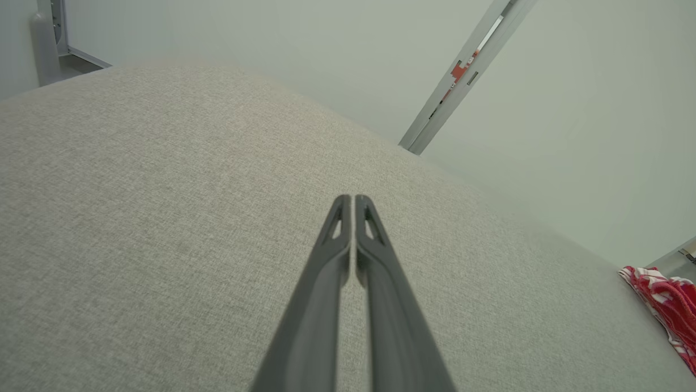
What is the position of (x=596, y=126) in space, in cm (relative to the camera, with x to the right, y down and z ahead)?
(63.8, -17.7, 69.0)

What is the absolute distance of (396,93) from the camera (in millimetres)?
709

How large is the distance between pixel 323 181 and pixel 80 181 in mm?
188

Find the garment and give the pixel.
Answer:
(670, 311)

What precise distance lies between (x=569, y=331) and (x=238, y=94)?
1.528 ft

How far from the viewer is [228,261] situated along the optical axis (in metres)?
0.185

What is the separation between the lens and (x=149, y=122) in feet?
0.798

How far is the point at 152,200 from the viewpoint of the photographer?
19.0 centimetres

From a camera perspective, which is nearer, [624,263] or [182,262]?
[182,262]

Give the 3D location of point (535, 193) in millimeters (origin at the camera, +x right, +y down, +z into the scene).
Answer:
(564, -7, 827)

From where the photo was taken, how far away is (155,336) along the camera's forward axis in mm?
143

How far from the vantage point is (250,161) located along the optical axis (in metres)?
0.259

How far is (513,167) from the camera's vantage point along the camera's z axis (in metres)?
0.788

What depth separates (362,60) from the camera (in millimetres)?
671

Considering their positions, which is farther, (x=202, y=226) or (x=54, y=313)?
(x=202, y=226)

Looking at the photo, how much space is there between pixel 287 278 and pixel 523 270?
290mm

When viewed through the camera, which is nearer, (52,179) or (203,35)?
(52,179)

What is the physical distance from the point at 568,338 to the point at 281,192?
12.79 inches
